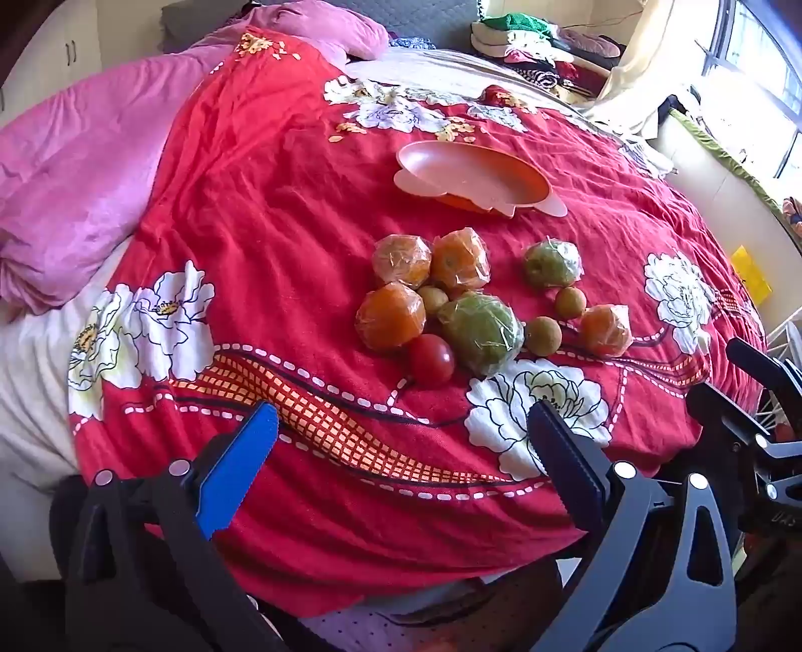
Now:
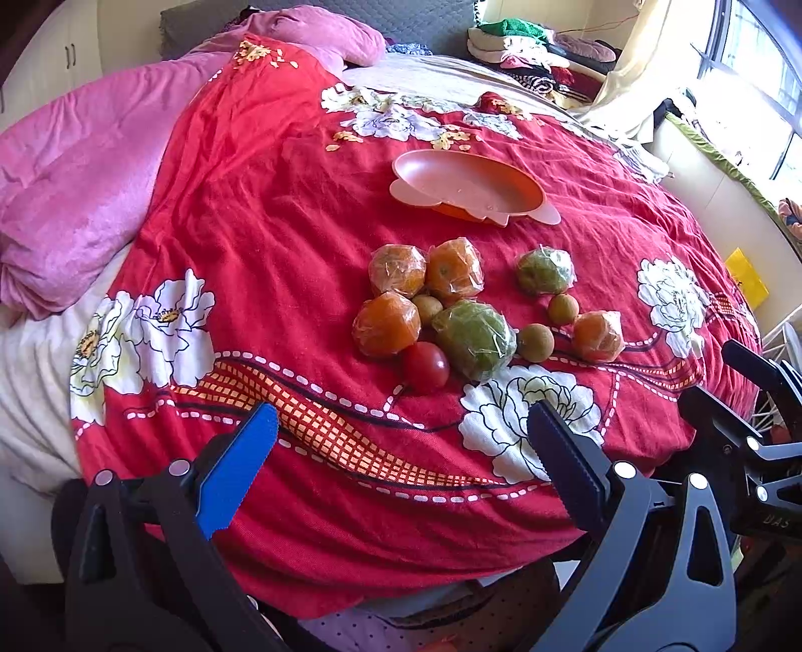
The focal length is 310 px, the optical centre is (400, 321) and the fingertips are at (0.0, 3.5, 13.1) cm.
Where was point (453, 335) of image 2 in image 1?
[459, 328]
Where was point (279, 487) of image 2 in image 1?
[280, 485]
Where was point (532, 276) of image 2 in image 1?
[539, 268]
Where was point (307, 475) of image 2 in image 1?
[308, 471]
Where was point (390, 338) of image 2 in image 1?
[394, 330]
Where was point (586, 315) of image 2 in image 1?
[593, 309]
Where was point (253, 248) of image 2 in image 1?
[254, 239]
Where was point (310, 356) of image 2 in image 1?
[311, 348]
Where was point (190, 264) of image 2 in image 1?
[190, 256]
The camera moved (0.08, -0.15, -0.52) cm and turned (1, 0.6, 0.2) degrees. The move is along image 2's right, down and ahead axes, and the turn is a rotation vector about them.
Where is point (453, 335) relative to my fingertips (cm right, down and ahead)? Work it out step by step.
Same point in image 1: (459, 328)
Lens distortion: small
Corrected for the turn = (459, 328) rotated by (-1, -0.6, -0.2) degrees = (456, 333)
Parallax in x = 456 − 453 = 3 px, too small to triangulate
Estimated depth ≈ 18.1 cm
Right of the camera = (x − centre x) × depth ÷ focal length = (453 − 400) × 18.1 ÷ 310 = 3.1 cm
Down from the camera = (y − centre y) × depth ÷ focal length = (335 − 321) × 18.1 ÷ 310 = 0.8 cm
Offset = (right, down, depth) − fingertips = (3.1, 0.8, 18.1) − (0.0, 3.5, 13.1) = (3.1, -2.7, 5.0) cm
Is that point where the fingertips would close? no
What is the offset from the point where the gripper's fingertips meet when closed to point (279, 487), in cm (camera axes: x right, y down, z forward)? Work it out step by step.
Same point in image 1: (280, 485)
Lens distortion: too large to triangulate
Estimated depth ≈ 14.3 cm
Right of the camera ≈ -6.6 cm
Down from the camera ≈ 9.1 cm
Offset = (right, down, depth) − fingertips = (-6.6, 9.1, 14.3) − (0.0, 3.5, 13.1) = (-6.6, 5.6, 1.2) cm
Is that point where the fingertips would close? no
